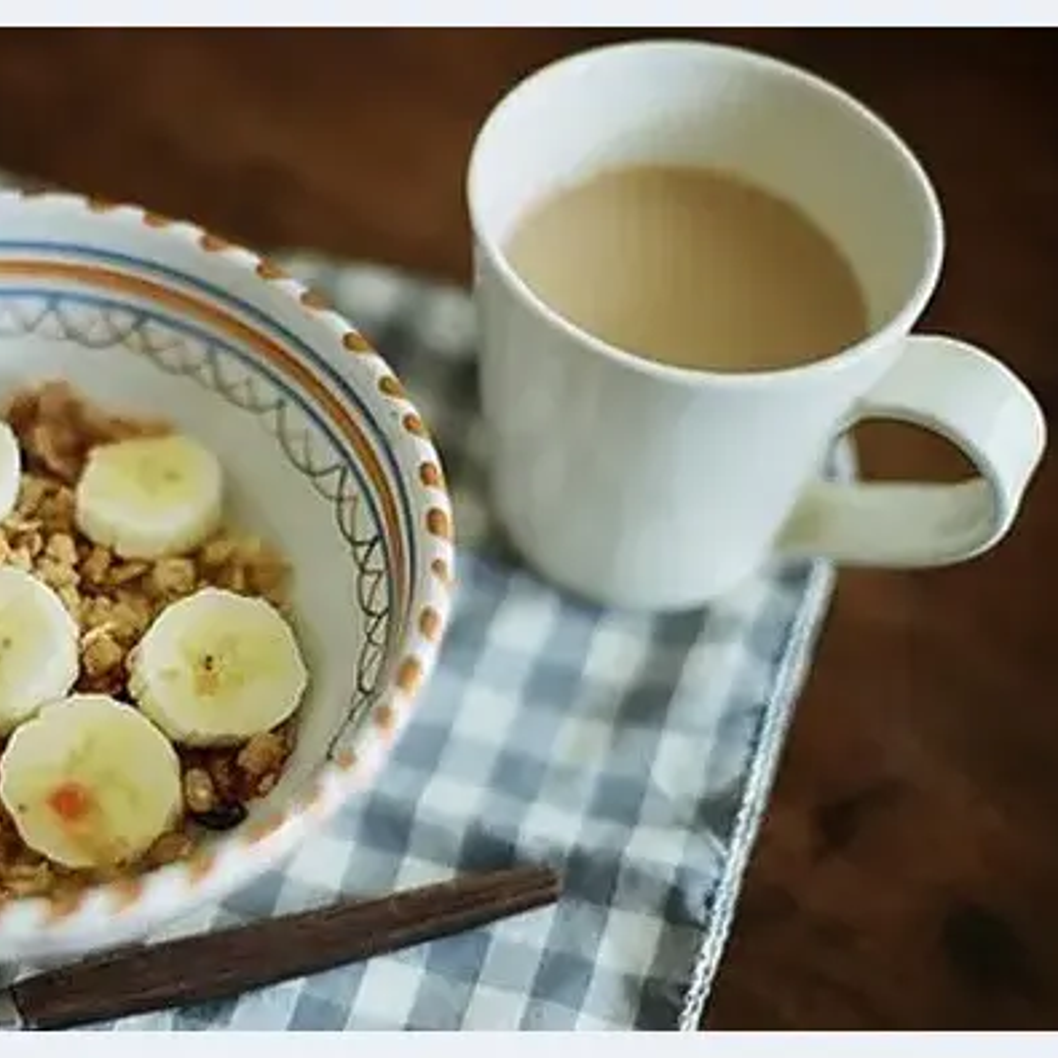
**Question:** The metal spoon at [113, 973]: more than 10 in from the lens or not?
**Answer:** yes

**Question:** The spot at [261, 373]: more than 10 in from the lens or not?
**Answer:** yes

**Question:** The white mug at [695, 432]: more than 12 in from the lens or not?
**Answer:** yes

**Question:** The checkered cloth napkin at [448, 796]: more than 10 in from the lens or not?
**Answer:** yes

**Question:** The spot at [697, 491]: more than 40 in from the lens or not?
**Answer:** no

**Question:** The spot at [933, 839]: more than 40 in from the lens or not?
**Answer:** no

